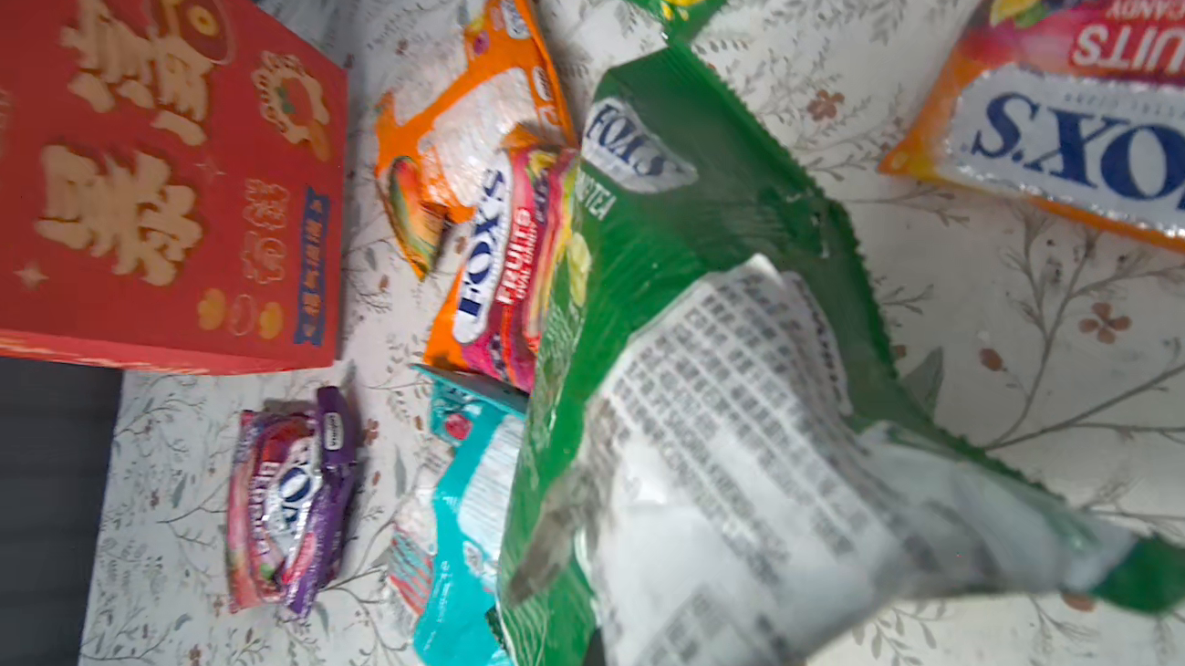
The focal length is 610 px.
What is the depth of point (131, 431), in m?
0.64
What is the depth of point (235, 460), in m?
0.42
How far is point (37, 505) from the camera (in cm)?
61.4
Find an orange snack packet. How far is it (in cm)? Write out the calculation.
Pixel: (440, 147)
Endpoints: (385, 200), (547, 51)
Size in the image = sqrt((547 - 385)^2 + (200 - 51)^2) = 220 px
Real size ≈ 12.9 cm
Depth = focal length * real size / size in the image = 610 * 12.9 / 220 = 35.8 cm
